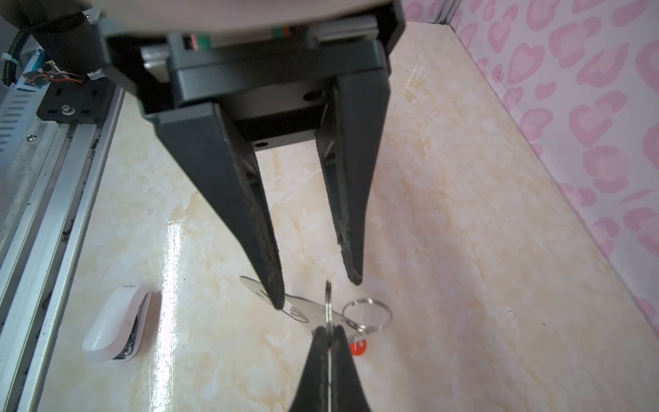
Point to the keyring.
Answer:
(306, 313)

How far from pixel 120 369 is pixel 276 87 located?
0.925 feet

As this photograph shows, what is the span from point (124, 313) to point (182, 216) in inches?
4.29

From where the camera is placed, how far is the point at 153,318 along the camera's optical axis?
0.759ft

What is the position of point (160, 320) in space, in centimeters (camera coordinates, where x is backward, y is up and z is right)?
(-23.2, -10.7, -16.8)

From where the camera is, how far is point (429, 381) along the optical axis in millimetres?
247

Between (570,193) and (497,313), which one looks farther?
(570,193)

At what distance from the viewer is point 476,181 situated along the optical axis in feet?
1.271

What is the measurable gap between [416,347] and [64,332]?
35.1cm

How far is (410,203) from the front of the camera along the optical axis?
1.132ft

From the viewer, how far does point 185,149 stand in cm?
7.2

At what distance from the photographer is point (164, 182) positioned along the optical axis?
29.6cm

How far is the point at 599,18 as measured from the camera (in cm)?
37.5

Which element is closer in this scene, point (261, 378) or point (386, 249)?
point (261, 378)

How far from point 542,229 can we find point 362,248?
0.421m

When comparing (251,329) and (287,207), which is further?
(287,207)

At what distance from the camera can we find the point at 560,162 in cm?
43.6

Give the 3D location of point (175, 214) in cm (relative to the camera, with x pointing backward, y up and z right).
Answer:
(-28.0, -0.8, -18.5)
